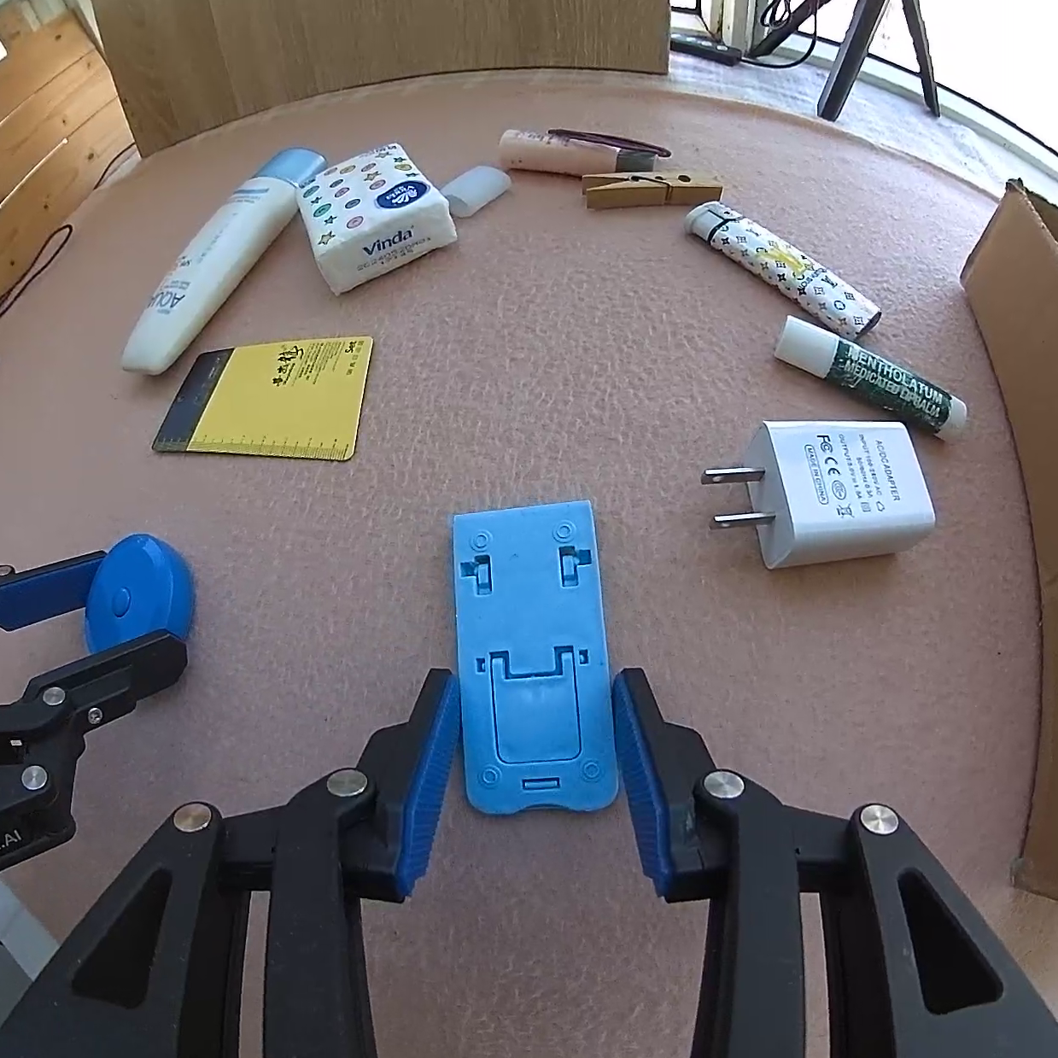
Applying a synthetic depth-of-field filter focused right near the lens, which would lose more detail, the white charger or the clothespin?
The clothespin.

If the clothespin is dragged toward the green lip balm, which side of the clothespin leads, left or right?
Right.

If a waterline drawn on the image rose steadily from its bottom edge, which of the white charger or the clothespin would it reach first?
The white charger.

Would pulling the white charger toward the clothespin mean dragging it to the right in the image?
No.

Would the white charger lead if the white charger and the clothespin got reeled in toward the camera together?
Yes.

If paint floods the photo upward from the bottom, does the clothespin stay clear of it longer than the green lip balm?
Yes.

